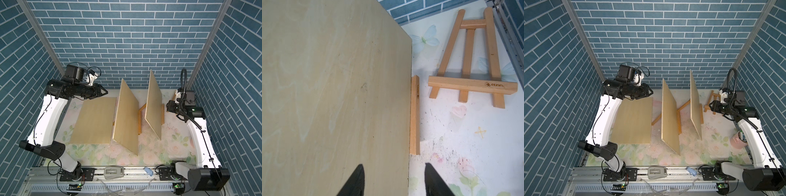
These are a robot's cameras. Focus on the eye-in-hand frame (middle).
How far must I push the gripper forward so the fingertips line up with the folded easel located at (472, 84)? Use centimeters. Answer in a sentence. Ignoring sideways offset, the folded easel located at (472, 84) is ahead of the fingertips along the gripper's axis by 22.5 cm.
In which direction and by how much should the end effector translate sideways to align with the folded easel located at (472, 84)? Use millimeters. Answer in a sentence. Relative to the jaws, the side-to-side position of the folded easel located at (472, 84) is 199 mm right.
